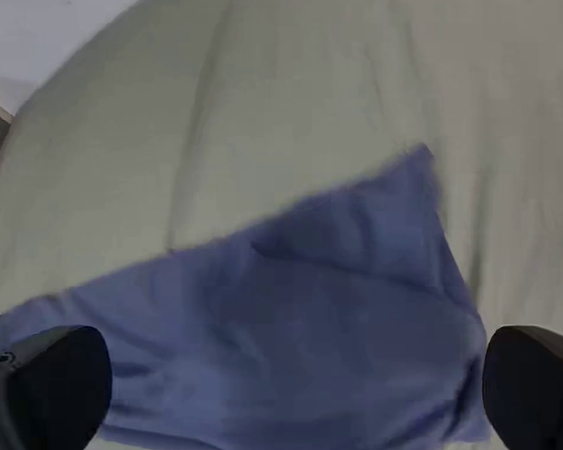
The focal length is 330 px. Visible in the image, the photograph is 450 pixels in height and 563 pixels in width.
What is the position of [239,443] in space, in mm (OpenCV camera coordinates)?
(-32, 164, 217)

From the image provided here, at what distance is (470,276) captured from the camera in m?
0.202

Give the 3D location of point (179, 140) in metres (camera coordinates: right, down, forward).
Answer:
(-0.127, -0.103, 0.394)

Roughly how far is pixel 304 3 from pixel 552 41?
0.338 meters

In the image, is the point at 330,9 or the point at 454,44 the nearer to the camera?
the point at 454,44

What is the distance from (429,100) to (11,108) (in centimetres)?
154.6

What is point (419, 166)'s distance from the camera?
24.4cm

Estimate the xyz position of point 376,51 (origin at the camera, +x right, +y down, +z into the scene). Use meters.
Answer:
(0.101, -0.182, 0.311)

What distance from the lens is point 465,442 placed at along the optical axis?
0.526ft

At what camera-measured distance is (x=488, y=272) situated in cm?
19.7

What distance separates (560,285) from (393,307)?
4.63 inches

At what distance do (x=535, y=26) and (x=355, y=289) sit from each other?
0.322 metres

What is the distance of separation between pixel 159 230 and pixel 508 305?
0.323m

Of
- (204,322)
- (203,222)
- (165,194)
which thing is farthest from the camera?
(165,194)

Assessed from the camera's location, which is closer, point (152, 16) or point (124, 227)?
point (124, 227)

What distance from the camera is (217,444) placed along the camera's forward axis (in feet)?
0.737

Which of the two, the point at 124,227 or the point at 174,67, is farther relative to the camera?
the point at 174,67

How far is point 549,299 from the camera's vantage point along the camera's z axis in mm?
172

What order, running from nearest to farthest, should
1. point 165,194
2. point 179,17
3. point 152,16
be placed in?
point 165,194
point 179,17
point 152,16

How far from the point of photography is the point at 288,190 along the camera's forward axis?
291mm

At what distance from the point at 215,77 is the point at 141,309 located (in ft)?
1.013

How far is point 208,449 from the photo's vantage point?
0.230m

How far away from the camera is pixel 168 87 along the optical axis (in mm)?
470
